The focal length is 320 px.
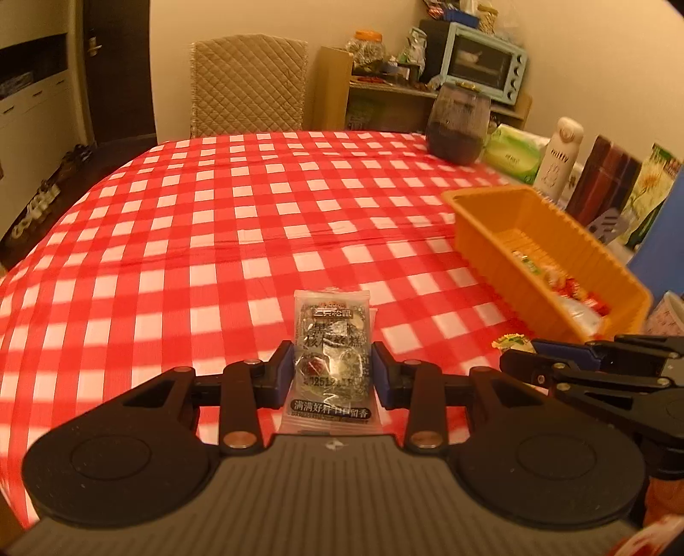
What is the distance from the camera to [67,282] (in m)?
0.259

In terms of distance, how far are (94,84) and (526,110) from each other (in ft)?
10.875

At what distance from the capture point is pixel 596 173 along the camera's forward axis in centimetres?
41.5

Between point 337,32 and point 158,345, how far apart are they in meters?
1.392

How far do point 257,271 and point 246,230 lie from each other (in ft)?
0.227

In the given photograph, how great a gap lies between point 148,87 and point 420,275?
2944 mm

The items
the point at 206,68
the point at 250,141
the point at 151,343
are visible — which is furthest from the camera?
the point at 206,68

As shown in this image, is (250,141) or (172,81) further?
(172,81)

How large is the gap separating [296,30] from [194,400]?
1424 mm

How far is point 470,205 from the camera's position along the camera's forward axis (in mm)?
370

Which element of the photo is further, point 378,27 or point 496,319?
point 378,27

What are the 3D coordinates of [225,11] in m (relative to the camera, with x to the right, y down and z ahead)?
(-0.437, -1.045, 0.917)

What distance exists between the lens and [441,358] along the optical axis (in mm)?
262

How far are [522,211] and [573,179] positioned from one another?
1.002 ft

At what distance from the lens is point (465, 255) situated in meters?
0.364

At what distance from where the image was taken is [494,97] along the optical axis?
1.146m

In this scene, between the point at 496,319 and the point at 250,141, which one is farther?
the point at 250,141

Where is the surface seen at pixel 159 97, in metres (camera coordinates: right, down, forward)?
(-0.748, -0.745, 1.080)

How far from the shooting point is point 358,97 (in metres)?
1.324

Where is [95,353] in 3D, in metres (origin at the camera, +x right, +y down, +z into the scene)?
(-0.209, 0.073, 0.216)

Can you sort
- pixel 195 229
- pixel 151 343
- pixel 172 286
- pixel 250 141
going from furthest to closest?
pixel 250 141 → pixel 195 229 → pixel 172 286 → pixel 151 343

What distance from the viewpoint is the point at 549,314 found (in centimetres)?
25.2

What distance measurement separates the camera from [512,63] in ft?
3.381
